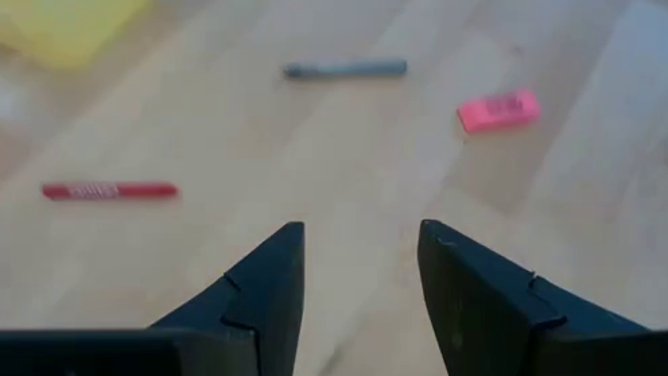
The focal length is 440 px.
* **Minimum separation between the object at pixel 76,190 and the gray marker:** 4.5 inches
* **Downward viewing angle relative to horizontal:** 64 degrees
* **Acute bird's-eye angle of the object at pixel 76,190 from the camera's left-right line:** 2 degrees
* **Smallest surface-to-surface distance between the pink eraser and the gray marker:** 1.9 inches
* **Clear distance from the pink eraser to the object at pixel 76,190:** 7.5 inches
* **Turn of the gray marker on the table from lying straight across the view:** 1 degree
